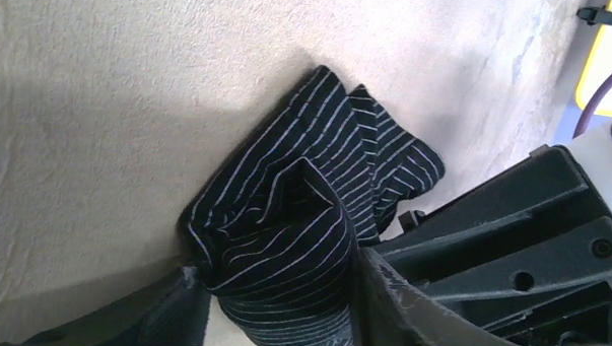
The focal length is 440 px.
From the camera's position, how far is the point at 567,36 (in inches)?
18.16

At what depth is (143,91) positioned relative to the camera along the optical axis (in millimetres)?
109

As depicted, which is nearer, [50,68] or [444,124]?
[50,68]

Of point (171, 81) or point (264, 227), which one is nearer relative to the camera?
point (171, 81)

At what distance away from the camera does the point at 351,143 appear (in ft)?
0.56

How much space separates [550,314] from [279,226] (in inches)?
5.35

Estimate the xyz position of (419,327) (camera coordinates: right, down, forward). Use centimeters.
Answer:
(2.2, 2.9, 8.2)

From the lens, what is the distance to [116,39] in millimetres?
99

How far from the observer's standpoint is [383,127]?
0.19 m

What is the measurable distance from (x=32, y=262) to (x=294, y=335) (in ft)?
0.29

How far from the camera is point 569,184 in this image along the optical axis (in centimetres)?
18.1

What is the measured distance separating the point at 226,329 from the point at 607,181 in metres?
0.17

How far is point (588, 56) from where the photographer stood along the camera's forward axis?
0.48 metres

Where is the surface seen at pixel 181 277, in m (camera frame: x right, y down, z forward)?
(-0.032, 0.027, 0.112)

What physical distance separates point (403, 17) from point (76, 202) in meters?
0.15

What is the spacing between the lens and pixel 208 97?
0.12 m

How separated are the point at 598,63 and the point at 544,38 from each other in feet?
0.45

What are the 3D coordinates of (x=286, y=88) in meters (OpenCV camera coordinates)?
(-0.007, -0.028, 0.149)

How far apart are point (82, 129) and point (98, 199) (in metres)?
0.02

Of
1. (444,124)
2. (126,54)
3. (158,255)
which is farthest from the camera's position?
(444,124)

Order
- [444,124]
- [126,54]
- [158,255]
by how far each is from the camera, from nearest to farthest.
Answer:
[126,54]
[158,255]
[444,124]

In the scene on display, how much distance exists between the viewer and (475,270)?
6.87 inches

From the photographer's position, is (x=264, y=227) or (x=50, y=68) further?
(x=264, y=227)
